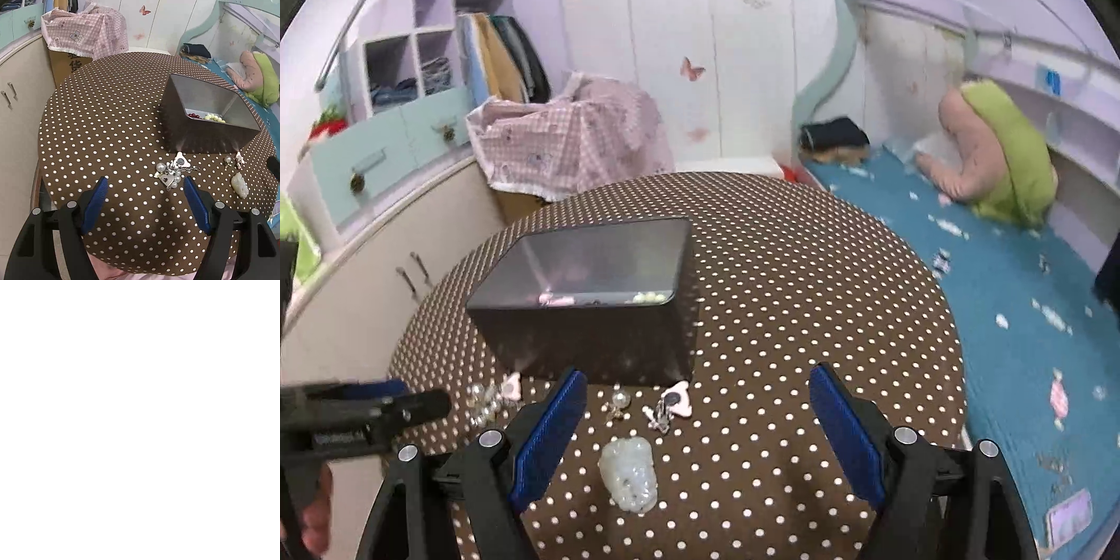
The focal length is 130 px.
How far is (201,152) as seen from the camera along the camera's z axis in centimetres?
18.3

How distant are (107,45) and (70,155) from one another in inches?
33.03

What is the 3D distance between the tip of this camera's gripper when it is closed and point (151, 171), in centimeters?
3.3

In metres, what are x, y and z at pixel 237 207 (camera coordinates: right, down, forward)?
(0.143, 0.100, 0.139)

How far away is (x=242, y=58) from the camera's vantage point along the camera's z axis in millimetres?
1024

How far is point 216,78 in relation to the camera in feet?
1.226

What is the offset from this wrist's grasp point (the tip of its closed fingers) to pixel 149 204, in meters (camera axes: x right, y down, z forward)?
(0.004, 0.033, 0.008)

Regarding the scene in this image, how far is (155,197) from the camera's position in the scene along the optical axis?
0.142m

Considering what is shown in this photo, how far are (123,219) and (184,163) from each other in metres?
0.103

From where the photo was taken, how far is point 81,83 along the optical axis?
0.811 feet

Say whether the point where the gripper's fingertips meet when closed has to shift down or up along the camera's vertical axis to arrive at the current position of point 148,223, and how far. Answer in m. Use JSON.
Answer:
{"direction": "down", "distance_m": 0.050}

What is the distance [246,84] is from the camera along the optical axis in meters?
0.997

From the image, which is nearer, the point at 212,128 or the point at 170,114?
the point at 212,128

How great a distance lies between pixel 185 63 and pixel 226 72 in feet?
4.544

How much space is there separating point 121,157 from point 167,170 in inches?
2.37

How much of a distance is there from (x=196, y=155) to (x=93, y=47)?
876mm

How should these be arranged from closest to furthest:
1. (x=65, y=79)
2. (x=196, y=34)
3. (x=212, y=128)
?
(x=212, y=128) → (x=65, y=79) → (x=196, y=34)

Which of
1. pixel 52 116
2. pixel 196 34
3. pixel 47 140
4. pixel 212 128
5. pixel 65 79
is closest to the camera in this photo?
pixel 212 128

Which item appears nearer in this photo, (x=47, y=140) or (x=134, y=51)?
(x=47, y=140)

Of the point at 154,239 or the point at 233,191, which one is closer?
the point at 154,239

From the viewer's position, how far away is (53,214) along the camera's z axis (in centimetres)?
6.2

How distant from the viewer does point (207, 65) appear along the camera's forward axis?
1.237 meters

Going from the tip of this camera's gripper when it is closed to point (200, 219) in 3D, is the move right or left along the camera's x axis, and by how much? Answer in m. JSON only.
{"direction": "right", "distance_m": 0.030}

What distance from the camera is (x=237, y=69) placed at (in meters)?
1.095

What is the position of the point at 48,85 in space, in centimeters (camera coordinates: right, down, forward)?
(-73.3, -43.9, 81.1)

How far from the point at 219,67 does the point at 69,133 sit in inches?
73.37

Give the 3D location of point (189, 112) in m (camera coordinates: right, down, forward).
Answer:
(0.091, -0.050, 0.231)
